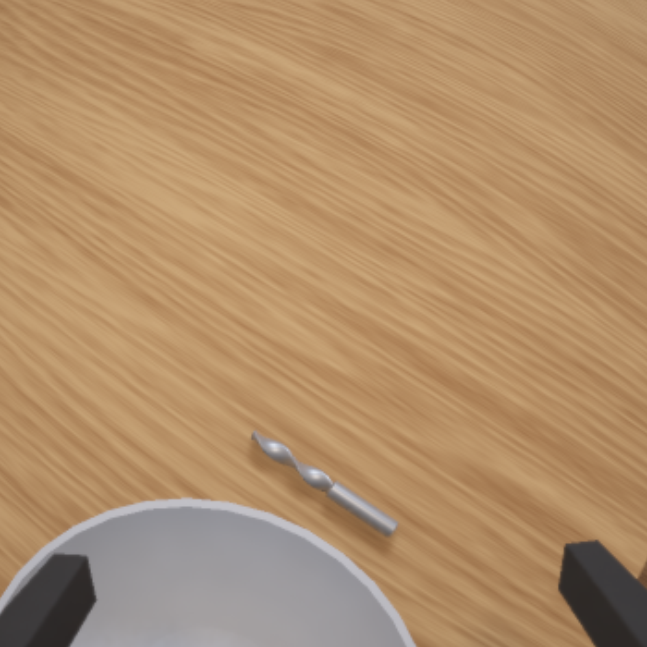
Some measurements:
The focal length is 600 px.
State the distance between the gripper fingertips and the drill bit. Report lengths in centimetres. No need to be exact. Say it as you would aloud. Twelve centimetres
what depth is the point at column 329, row 4 at
Report lengths in centimetres. No need to be exact. Say it as you would aloud. Thirty-six centimetres
How far is the point at column 537, row 84 in front of your fingers, counting only the gripper's forward direction, in centimetres? No need to be exact. Say it as you would aloud. Twenty-six centimetres
Horizontal and vertical move so the jaws point at the point at column 329, row 4, in centimetres? No need to be exact. Say it as you would aloud. One centimetre right, twenty-four centimetres up
Align with the point at column 537, row 84: left or right? Right
